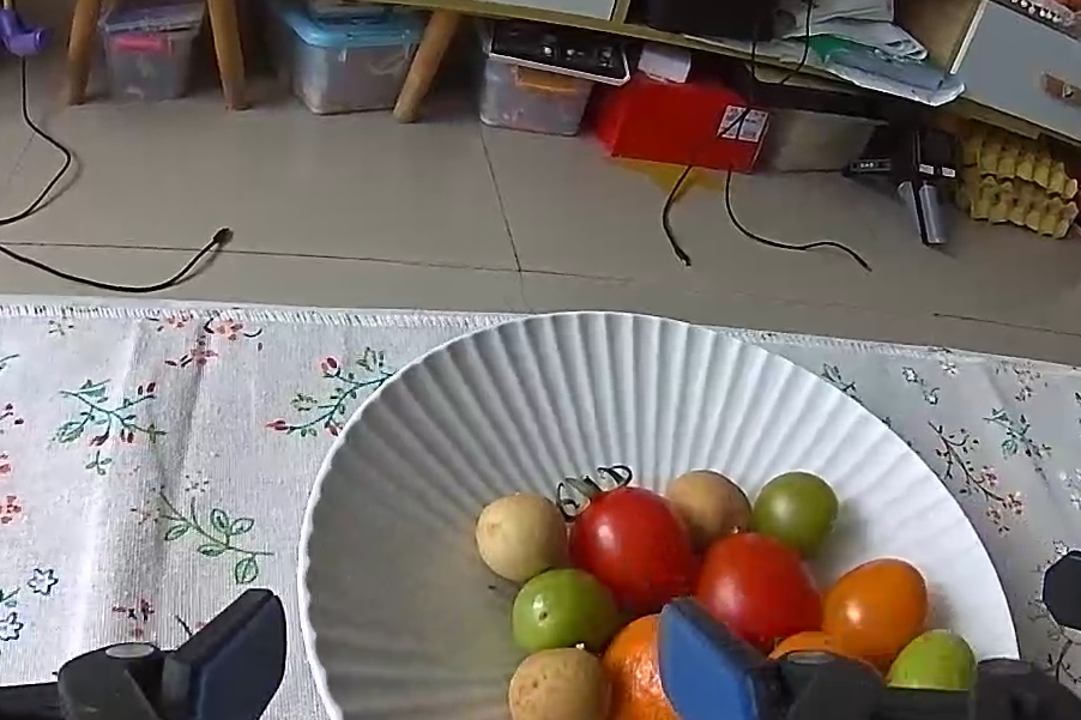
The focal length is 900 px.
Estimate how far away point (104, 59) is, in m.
1.04
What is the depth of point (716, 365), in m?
0.30
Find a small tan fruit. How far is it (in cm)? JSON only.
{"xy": [561, 693], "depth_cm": 20.2}
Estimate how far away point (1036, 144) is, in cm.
129.5
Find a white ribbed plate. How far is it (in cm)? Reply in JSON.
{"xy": [535, 400], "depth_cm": 28.3}
